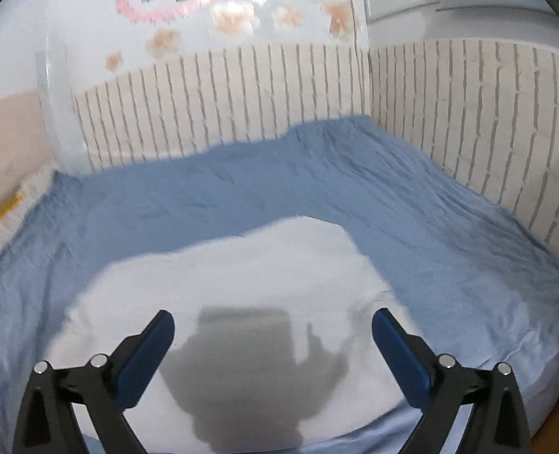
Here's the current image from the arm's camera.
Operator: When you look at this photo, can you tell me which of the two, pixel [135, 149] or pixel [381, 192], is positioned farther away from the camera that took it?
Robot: pixel [135, 149]
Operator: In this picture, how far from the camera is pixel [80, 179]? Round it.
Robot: about 106 centimeters
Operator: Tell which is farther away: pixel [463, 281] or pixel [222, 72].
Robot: pixel [222, 72]
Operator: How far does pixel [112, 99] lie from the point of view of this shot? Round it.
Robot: about 94 centimeters
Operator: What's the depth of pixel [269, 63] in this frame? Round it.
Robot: about 106 centimeters
